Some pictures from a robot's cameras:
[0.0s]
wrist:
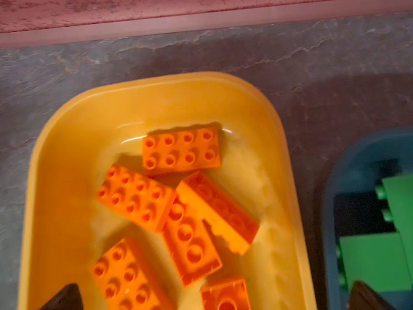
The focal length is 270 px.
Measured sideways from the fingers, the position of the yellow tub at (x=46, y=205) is 105 mm to the left.
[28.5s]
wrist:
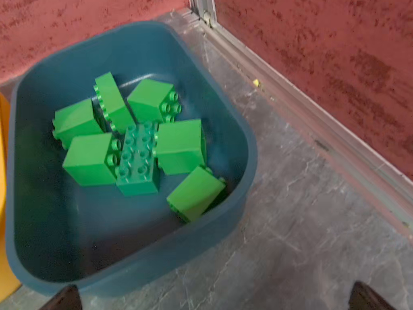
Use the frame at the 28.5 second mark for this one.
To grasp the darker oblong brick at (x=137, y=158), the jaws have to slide left.
